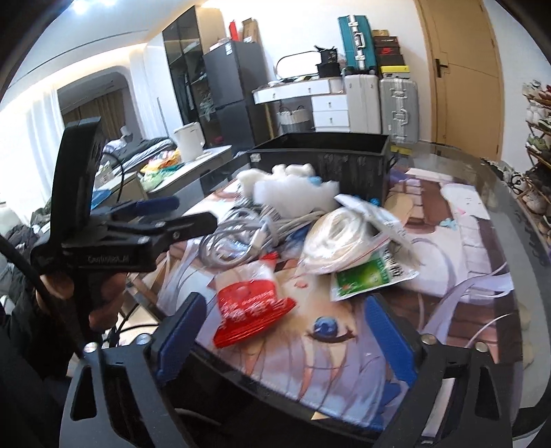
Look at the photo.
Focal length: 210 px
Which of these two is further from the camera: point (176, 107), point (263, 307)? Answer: Point (176, 107).
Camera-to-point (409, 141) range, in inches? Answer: 57.6 inches.
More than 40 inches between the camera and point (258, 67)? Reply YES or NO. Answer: YES.
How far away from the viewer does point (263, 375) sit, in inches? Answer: 4.5 inches.
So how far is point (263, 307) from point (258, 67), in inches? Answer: 107.3 inches.
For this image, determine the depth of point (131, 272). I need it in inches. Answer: 3.8 inches.
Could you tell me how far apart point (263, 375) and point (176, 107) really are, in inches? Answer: 137.9 inches.
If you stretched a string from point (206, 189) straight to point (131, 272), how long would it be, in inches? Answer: 12.7 inches.
